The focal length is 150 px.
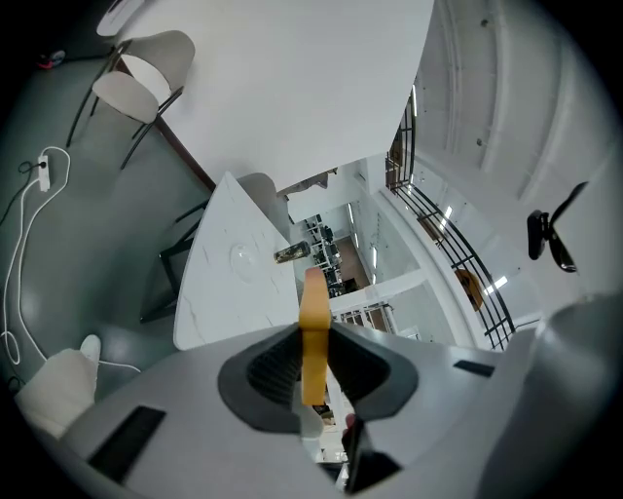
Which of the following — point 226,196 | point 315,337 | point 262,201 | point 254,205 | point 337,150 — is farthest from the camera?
point 337,150

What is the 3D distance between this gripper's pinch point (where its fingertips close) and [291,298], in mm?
776

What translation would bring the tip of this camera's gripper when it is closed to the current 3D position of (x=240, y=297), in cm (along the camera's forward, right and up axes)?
(34.1, -25.2, -11.4)

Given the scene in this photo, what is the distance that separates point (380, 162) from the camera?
2.91 metres

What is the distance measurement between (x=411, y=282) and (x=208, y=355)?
2583 millimetres

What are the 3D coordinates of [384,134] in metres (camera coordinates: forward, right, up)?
(1.249, 0.747, 1.204)

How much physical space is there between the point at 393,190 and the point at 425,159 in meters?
1.28

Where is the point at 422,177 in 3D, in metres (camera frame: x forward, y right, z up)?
(3.203, 2.940, 1.889)

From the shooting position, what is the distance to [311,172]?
4.978ft

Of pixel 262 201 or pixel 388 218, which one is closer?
pixel 262 201

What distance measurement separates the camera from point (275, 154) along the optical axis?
1.29 m

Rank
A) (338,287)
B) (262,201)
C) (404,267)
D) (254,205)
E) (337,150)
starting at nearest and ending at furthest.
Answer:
(254,205) < (262,201) < (337,150) < (404,267) < (338,287)

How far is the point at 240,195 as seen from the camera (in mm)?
642

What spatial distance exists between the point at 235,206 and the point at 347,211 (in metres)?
4.50

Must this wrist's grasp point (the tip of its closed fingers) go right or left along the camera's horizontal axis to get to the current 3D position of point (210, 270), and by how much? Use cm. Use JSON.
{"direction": "left", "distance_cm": 30.5}

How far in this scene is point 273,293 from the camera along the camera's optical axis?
25.79 inches

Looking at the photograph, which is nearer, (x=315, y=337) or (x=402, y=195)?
(x=315, y=337)

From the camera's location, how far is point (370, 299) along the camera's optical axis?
6.910 feet

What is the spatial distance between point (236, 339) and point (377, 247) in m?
4.59

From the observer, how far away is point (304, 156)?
1.36 metres

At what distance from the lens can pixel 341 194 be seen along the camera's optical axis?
14.672 feet

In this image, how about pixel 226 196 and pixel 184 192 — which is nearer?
pixel 226 196

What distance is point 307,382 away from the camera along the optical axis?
0.307 feet

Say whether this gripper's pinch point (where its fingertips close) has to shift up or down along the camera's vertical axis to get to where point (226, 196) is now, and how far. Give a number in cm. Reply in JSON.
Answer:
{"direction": "up", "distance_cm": 26.1}

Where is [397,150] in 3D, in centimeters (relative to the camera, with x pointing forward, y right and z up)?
(298.2, 209.3, 243.3)

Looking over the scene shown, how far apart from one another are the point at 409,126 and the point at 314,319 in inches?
168.83

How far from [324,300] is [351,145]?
1691 millimetres
